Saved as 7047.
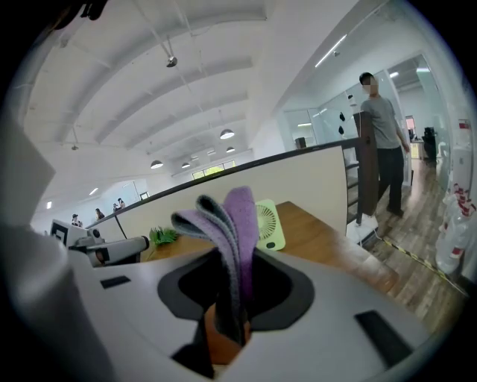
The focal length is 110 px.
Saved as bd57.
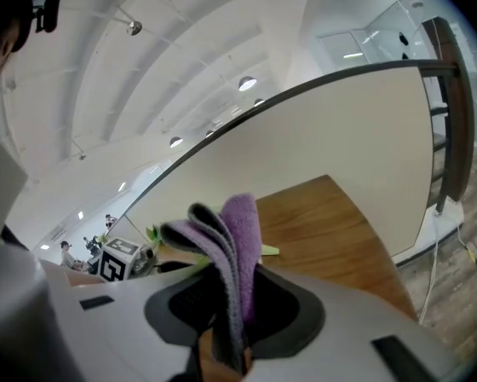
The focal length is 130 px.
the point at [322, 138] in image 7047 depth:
2.9 m
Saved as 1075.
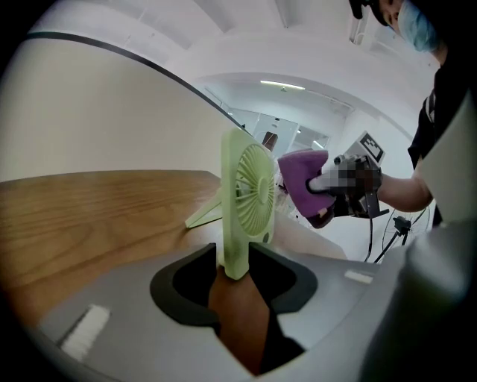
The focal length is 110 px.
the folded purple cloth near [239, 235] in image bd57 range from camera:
0.1 m
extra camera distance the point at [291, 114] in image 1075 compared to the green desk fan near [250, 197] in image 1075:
2.5 m
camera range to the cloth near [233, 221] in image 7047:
0.1 m
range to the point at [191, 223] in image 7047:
0.1 m
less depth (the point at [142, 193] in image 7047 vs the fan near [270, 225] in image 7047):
The fan near [270, 225] in image 7047
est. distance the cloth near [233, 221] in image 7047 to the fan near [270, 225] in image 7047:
0.3 m
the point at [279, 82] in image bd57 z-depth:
4.2 m
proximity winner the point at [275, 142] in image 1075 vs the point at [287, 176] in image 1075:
The point at [287, 176] in image 1075
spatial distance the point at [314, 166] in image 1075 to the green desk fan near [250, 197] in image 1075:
0.1 m
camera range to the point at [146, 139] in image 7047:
3.4 m
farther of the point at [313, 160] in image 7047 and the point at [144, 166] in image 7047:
The point at [144, 166] in image 7047
